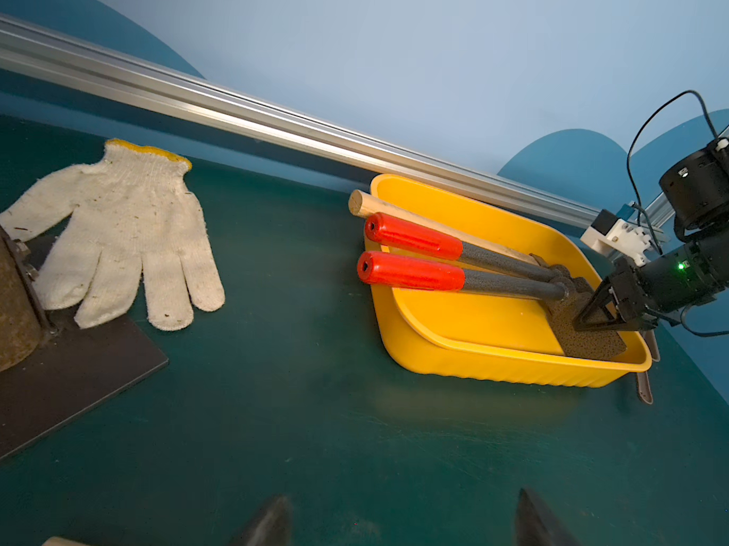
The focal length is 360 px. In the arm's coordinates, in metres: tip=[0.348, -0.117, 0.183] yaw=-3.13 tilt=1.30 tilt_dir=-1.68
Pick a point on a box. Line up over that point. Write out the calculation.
Box: at (477, 370)
Where the gripper would land: below the image
Gap right in the image ≈ 0.143 m
Gap up in the image ≈ 0.164 m
Image right, in the arm's axes = (cos(yaw), sin(yaw)) = (cos(-3.13), sin(-3.13)) = (-1.000, -0.012)
Image up, in the arm's axes = (-sin(yaw), cos(yaw)) = (0.012, -1.000)
Move = gap right * image right + gap up * image up = 0.143 * (-1.000, -0.012) + 0.164 * (0.012, -1.000) = (-0.141, -0.166) m
Goal = tip + move = (0.348, -0.117) + (-0.141, -0.166) = (0.207, -0.283) m
Distance to move = sqrt((-0.141)^2 + (-0.166)^2) = 0.218 m
Lined up already (within 0.02 m)? 0.218 >= 0.02, so no
